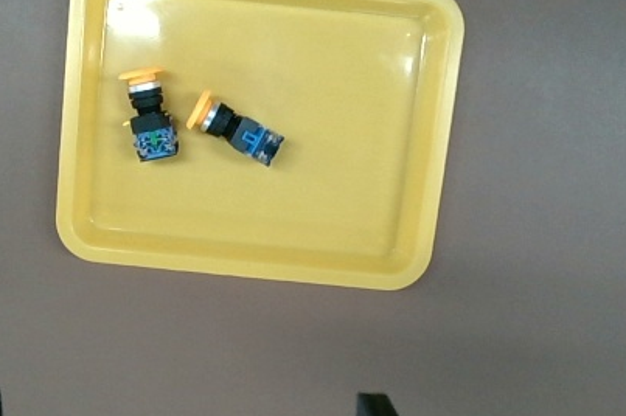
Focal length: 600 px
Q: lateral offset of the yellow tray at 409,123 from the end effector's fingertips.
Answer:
Right by 18.3 centimetres.
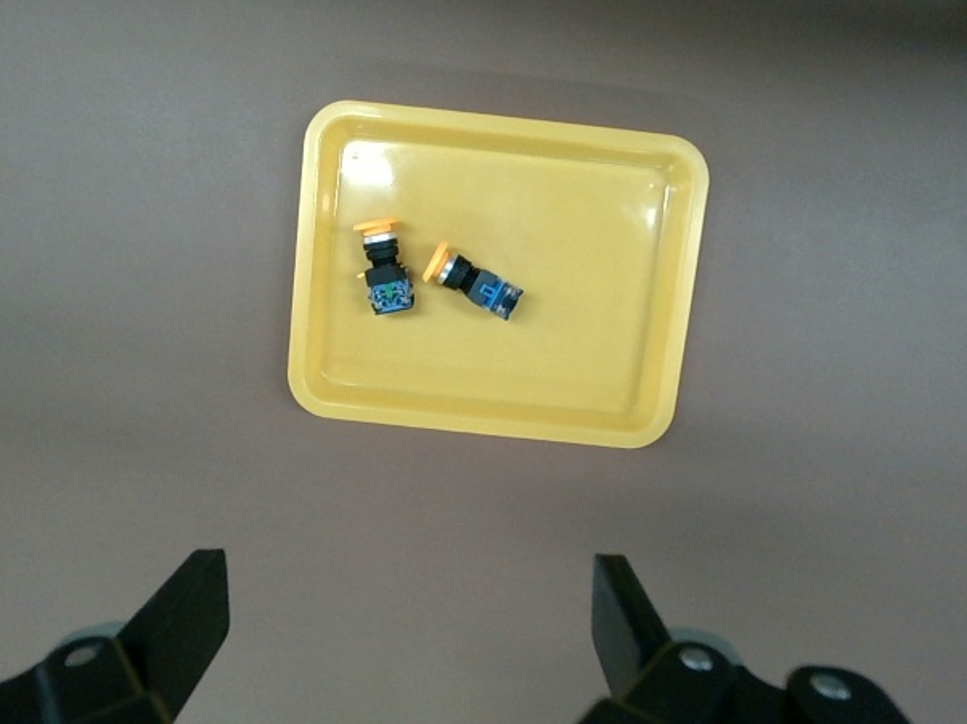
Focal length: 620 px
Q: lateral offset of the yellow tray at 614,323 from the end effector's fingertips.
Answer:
Right by 15.5 centimetres.
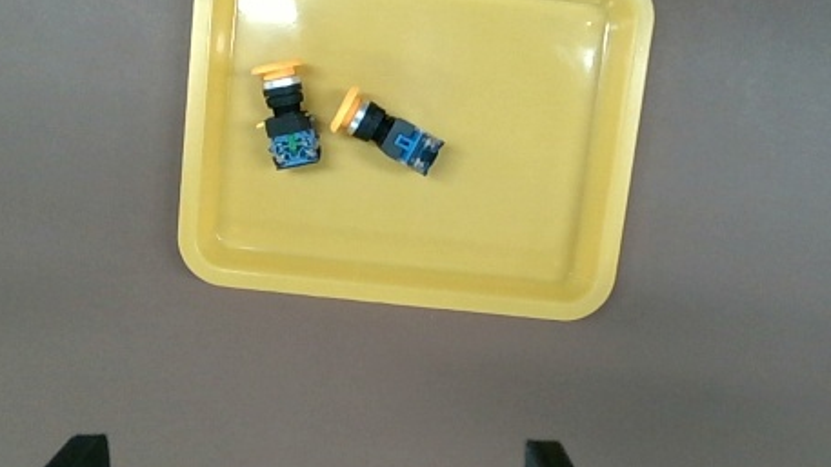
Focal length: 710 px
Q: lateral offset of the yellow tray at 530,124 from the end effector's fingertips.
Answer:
Right by 14.0 centimetres.
